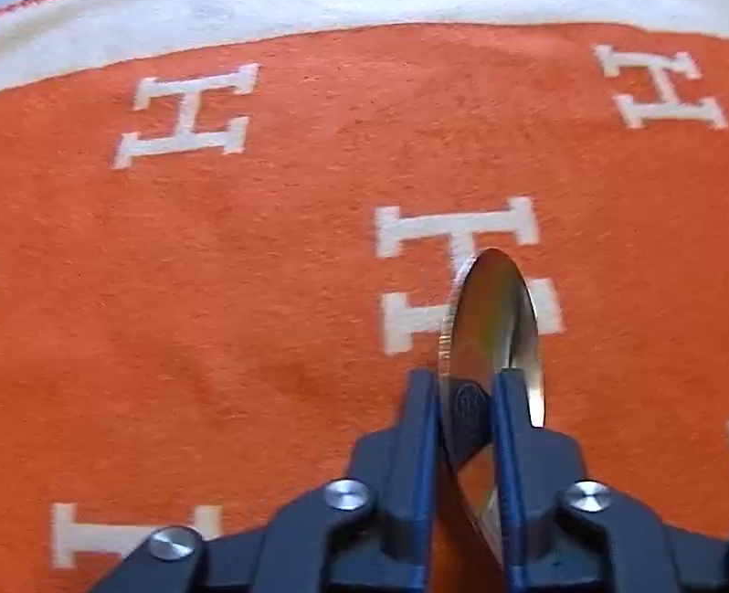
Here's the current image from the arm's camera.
**Question:** Tell me the distance from the viewpoint to the orange H-patterned cloth seen at (184, 287). Report lengths in millimeters. No need to be exact.
**Answer:** Its depth is about 148 mm.

**Question:** Estimate the distance from the camera to the surface at (422, 146). Report lengths in millimeters. No need to be exact.
**Answer:** Somewhere near 168 mm.

**Question:** If I'm looking through this camera, how far away is the shiny steel spoon seen at (492, 333)? Report lengths in millimeters. No need to be exact.
**Answer:** The shiny steel spoon seen at (492, 333) sits about 125 mm away.

**Question:** What's the depth of the surface at (605, 439) in this frame? Report lengths in millimeters. No need to be exact.
**Answer:** The surface at (605, 439) sits about 123 mm away.

**Question:** how far the surface at (422, 146) from the orange H-patterned cloth seen at (184, 287)
Report lengths in millimeters. No need to be exact.
**Answer:** Around 82 mm.

**Question:** Along the viewing direction, how far away is the surface at (83, 218)? Report lengths in millimeters. No need to be exact.
**Answer:** It's 160 mm away.

**Question:** What's the depth to the surface at (663, 486)? Report lengths in millimeters. No need to be exact.
**Answer:** I'd say 116 mm.

**Question:** Between the surface at (530, 374) and the shiny steel spoon seen at (492, 333), how far is it? Report lengths in millimeters. No need to be exact.
**Answer:** I'd say 13 mm.

